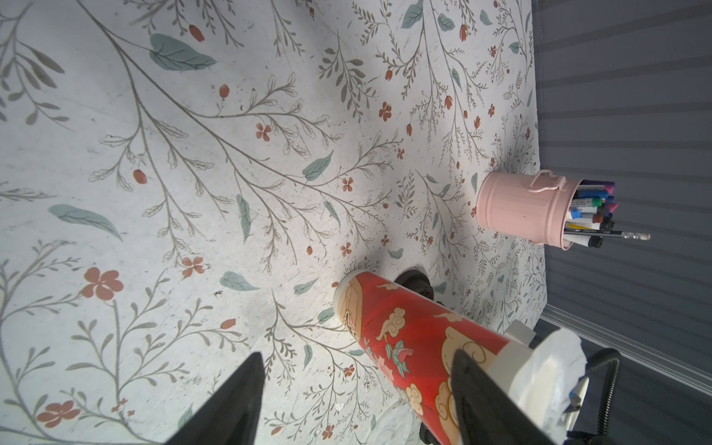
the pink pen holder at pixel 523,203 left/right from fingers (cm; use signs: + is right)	+23.3
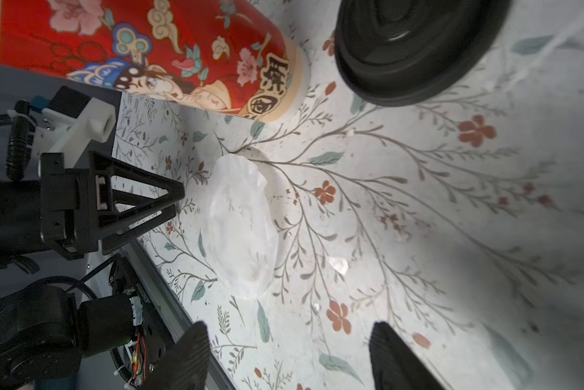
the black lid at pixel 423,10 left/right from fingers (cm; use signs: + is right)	+6.1
